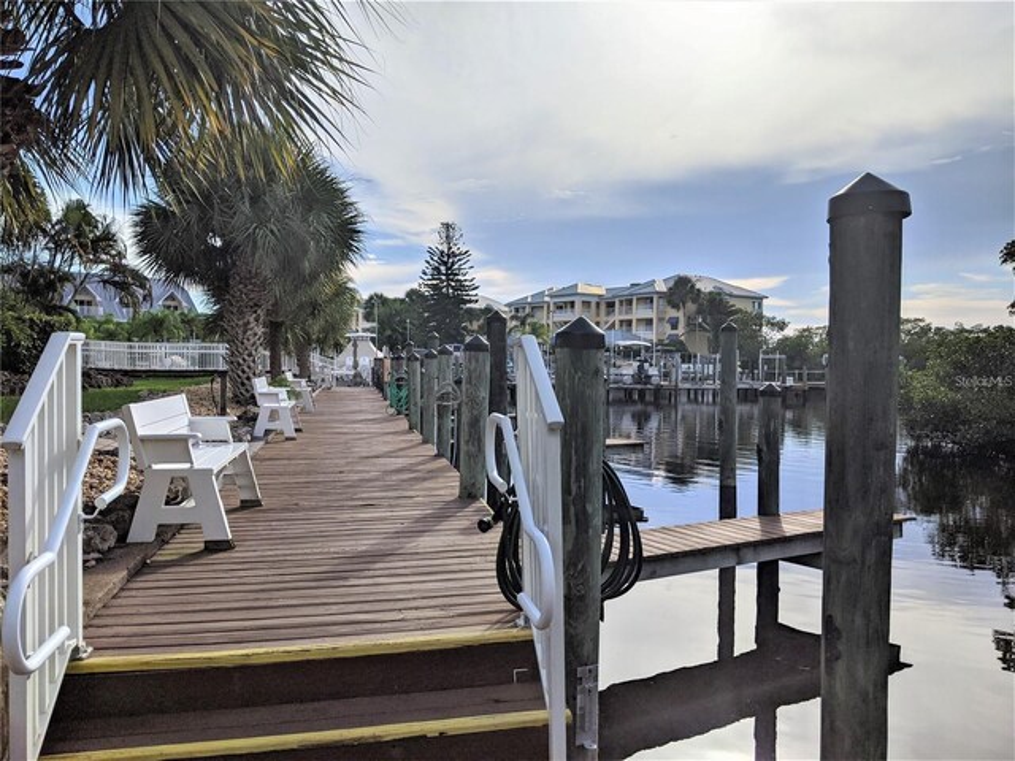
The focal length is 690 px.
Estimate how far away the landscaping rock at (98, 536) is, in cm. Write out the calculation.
Edge pixels: (83, 538), (117, 538)
Actual size ≈ 17.1 cm
Size in pixels = 117 - 83 = 34 px
Distance from the camera = focal length * actual size / size in pixels = 690 * 17.1 / 34 = 347.0 cm
